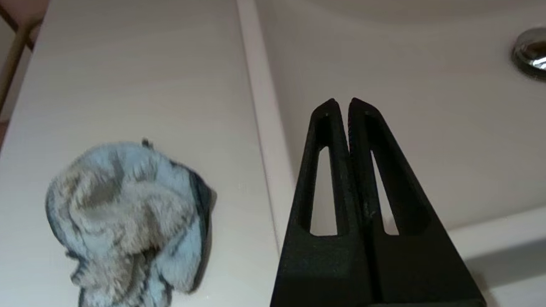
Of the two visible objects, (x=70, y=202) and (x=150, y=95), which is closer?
(x=70, y=202)

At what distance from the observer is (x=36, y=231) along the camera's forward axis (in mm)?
315

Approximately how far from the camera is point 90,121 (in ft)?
1.245

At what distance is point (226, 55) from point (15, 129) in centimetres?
20.2

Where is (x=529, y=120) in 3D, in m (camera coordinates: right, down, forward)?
(0.226, -0.029, 0.338)

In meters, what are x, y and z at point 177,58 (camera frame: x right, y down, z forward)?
(-0.096, -0.097, 0.417)

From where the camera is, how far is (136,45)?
0.439 meters

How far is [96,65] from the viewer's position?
427 mm

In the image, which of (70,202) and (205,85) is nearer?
(70,202)

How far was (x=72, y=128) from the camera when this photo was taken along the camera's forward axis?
0.377 m

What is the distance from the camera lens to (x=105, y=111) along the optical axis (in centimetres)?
38.4

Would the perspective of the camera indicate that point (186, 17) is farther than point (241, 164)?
Yes

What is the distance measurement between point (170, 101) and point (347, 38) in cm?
19.7

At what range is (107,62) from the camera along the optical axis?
42.7 cm

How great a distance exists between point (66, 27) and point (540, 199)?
0.506 m

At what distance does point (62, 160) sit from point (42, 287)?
4.39 inches

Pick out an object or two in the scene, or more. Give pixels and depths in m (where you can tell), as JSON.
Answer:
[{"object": "sink basin", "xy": [445, 88]}, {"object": "towel", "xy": [127, 229], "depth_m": 0.239}]

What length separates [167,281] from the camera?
256 millimetres
